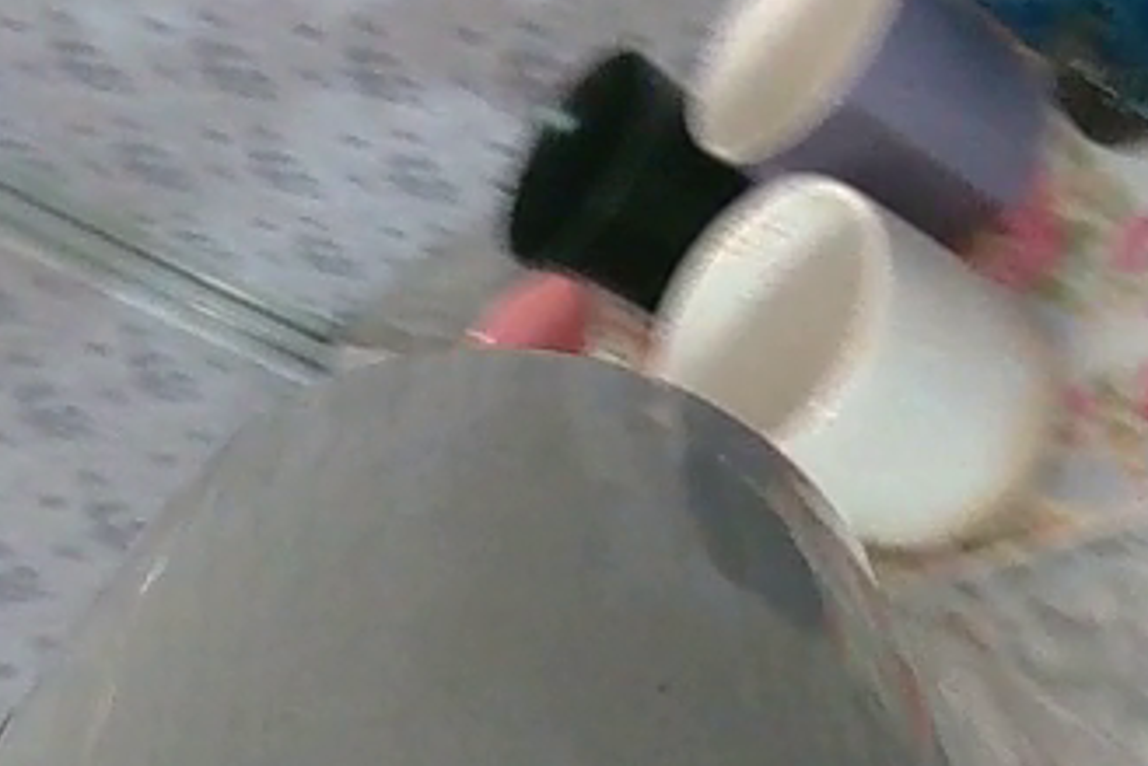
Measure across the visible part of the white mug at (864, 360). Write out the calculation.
True span ≈ 12.3 cm
Opposite edges: (708, 236), (1025, 489)
Apparent span = √((1025 − 708)² + (489 − 236)²) = 406 px
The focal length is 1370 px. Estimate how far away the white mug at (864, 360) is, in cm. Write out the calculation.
Distance = focal length × true span / apparent span = 1370 × 12.3 / 406 = 41.5 cm
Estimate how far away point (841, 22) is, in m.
0.46
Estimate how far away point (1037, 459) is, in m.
0.41
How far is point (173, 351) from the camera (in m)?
0.95
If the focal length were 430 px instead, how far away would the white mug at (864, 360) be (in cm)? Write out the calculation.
Distance = focal length × true span / apparent span = 430 × 12.3 / 406 = 13.0 cm
